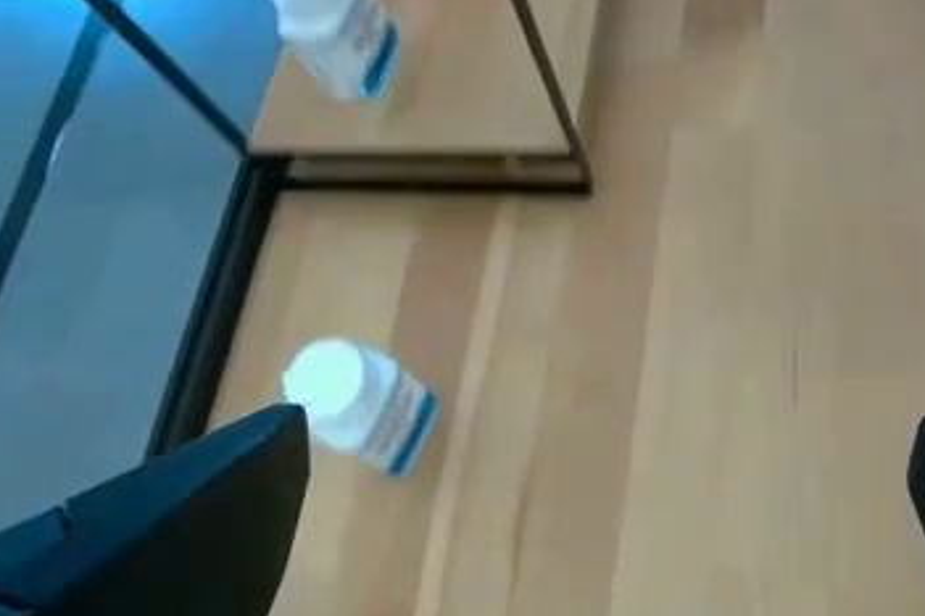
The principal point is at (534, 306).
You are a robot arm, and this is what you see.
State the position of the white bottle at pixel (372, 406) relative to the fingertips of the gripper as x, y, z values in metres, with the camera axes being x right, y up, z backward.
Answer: (-0.083, -0.027, -0.277)
